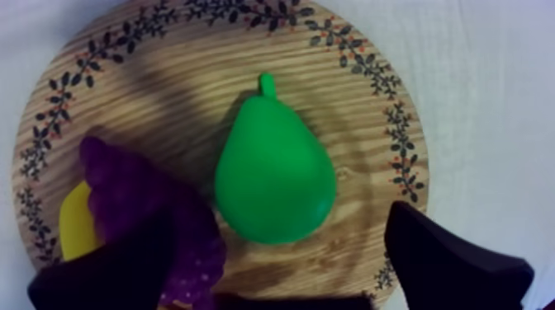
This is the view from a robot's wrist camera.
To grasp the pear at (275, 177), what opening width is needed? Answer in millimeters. ~67 millimeters
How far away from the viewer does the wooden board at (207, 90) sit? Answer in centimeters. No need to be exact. ~20 centimeters
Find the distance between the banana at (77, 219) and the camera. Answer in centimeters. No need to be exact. ~17 centimeters
